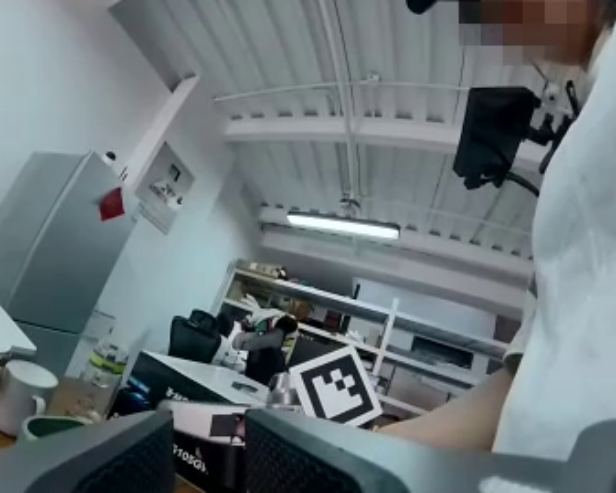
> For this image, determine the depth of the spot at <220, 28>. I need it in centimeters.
195.7 cm
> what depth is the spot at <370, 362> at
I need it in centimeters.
296.3 cm
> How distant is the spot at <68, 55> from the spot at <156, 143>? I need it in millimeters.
943 mm
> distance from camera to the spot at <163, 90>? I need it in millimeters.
2170 mm
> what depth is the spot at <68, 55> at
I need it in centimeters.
122.9 cm
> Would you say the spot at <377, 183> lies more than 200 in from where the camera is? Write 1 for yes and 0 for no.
0
